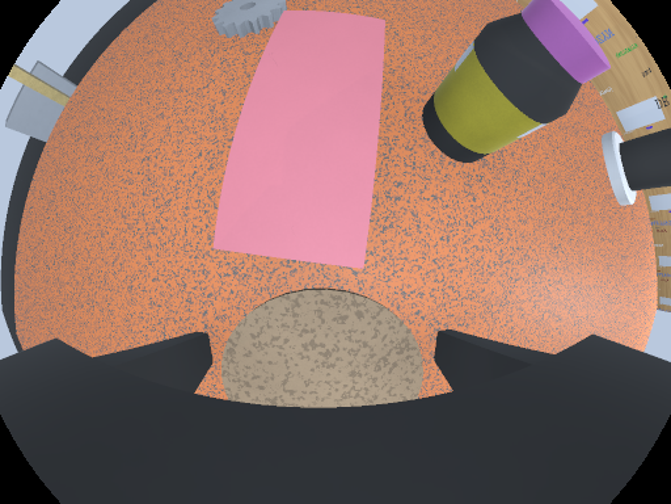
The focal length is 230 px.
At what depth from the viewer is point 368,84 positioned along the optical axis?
0.06 metres

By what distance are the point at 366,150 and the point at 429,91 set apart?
3.17 inches

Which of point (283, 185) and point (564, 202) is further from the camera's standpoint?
point (564, 202)

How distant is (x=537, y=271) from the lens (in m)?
0.11

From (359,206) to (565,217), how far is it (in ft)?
0.54

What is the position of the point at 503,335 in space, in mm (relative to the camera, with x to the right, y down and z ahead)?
(100, 49, 106)

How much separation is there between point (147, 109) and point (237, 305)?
134 mm

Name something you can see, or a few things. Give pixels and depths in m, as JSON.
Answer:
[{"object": "block", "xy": [307, 143], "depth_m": 0.063}, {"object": "bottle", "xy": [505, 89], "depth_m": 0.046}, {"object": "gear", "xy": [249, 17], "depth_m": 0.081}, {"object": "coaster", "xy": [321, 353], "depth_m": 0.096}]

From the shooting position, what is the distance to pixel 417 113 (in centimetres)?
9.9

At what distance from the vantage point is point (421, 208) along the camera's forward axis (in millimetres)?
101

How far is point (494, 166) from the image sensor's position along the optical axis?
10.2 cm

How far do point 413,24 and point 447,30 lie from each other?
0.093ft

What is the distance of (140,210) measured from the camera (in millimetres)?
93

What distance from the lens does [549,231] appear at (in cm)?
10.6

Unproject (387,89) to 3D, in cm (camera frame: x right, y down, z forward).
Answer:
(2.7, -8.4, 9.8)

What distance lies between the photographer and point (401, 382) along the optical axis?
0.323 ft
